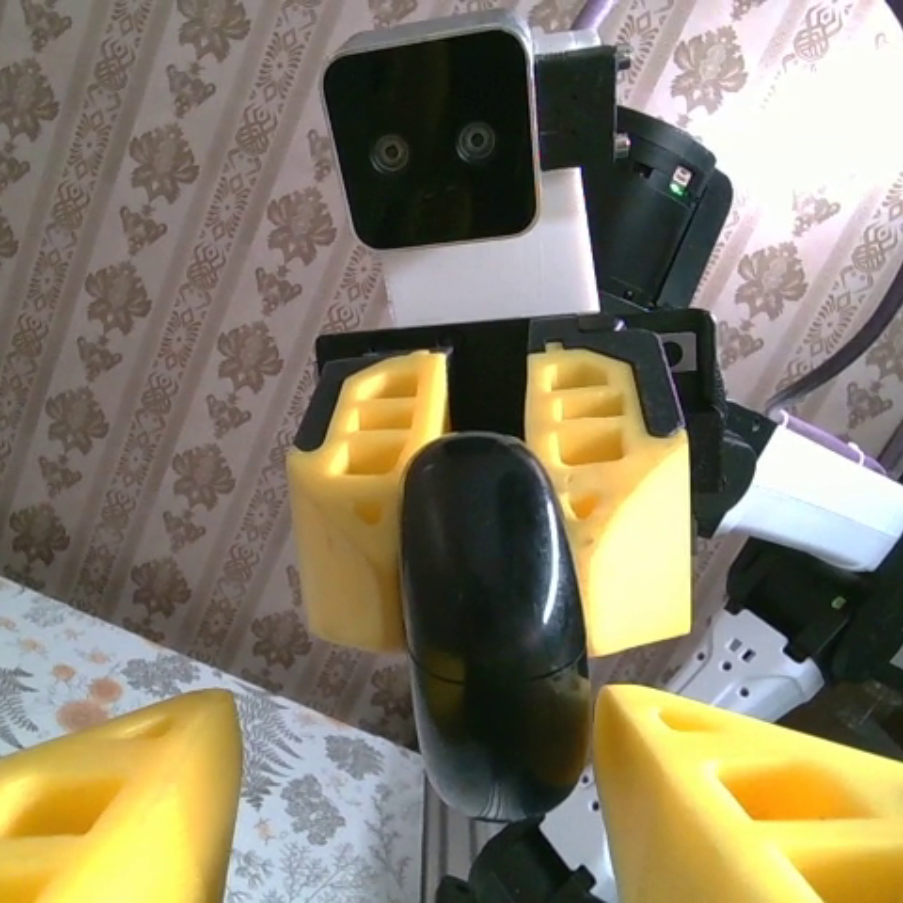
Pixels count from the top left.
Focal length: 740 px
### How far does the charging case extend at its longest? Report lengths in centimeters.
4.5 cm

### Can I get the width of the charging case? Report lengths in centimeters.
2.0 cm

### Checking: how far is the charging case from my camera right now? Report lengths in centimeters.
7.6 cm

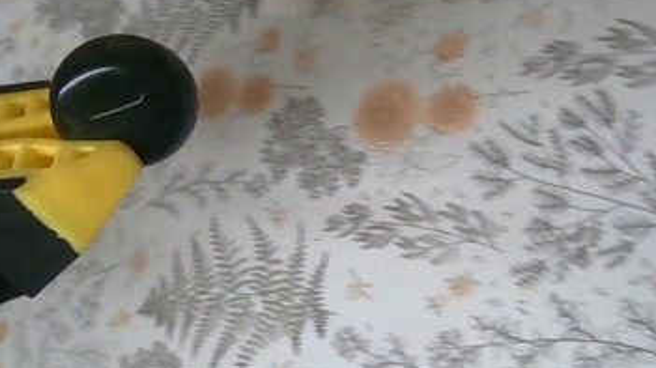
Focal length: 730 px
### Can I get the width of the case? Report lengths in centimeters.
4.7 cm

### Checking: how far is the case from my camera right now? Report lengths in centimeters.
23.3 cm

